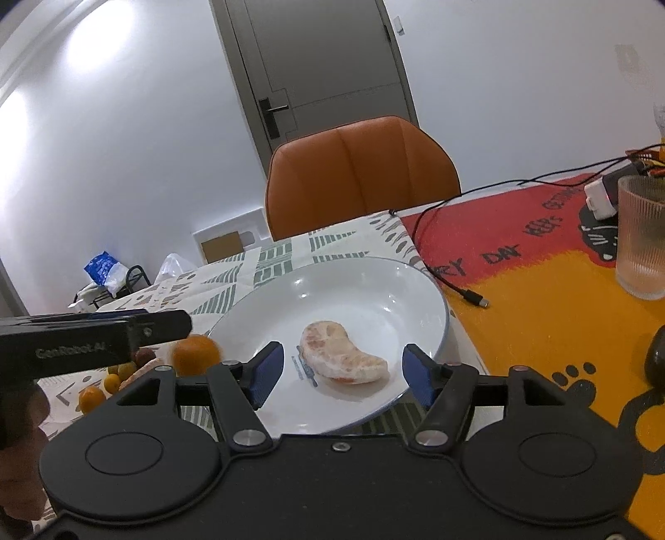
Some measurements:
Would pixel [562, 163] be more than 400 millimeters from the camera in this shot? yes
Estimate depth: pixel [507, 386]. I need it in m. 0.08 meters
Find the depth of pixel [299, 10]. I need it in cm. 121 centimeters
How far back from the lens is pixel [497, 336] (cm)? 23 centimeters
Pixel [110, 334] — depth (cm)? 11 centimeters
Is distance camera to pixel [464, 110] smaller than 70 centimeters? no
